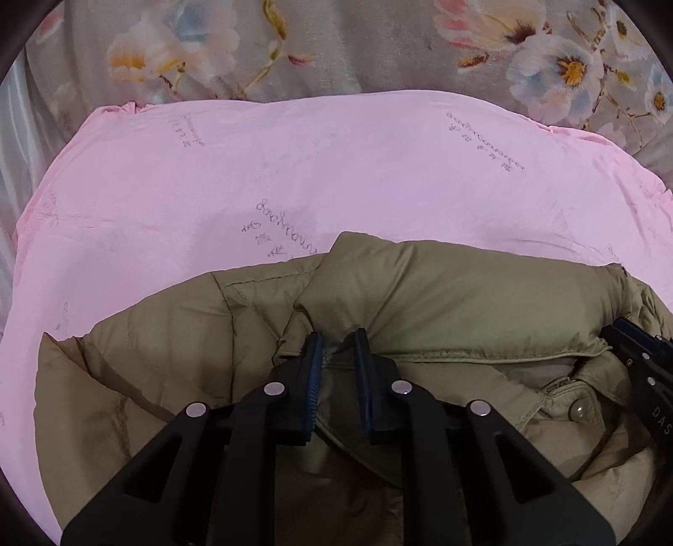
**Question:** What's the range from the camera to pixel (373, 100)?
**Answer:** Approximately 27.8 centimetres.

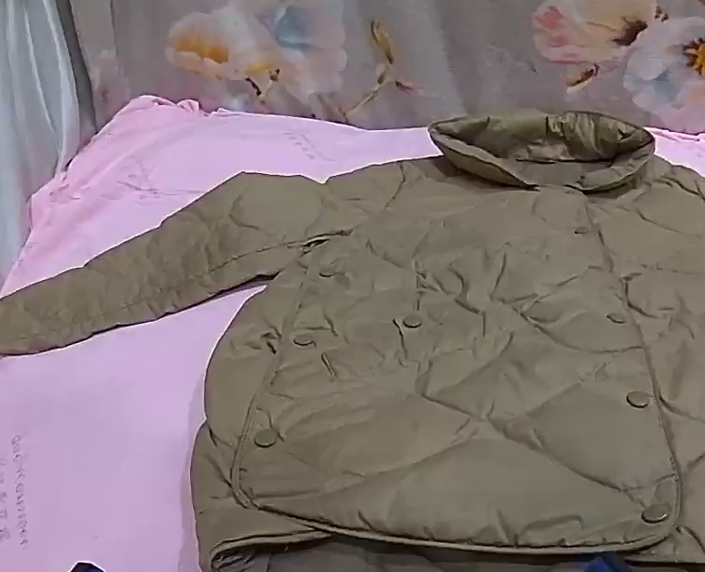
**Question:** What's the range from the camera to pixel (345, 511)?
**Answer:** Approximately 24.3 centimetres.

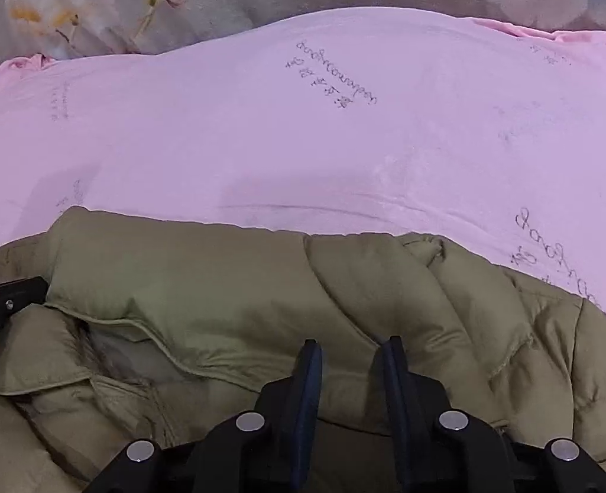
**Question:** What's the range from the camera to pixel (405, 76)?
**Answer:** Approximately 25.0 centimetres.

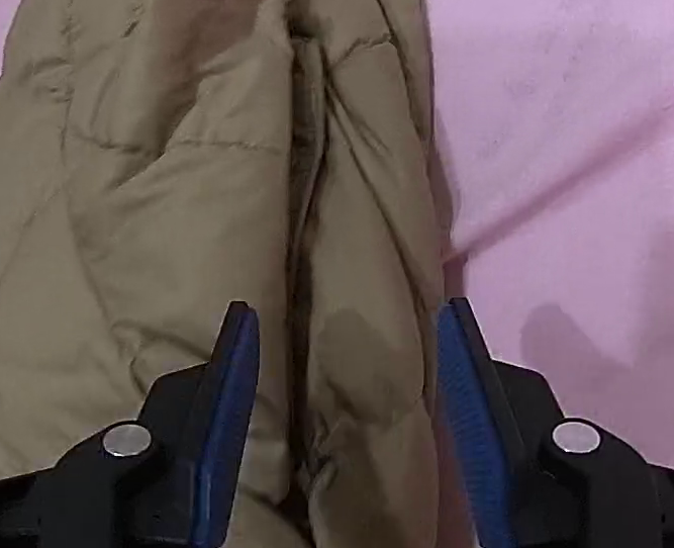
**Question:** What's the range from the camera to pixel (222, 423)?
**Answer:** Approximately 9.0 centimetres.

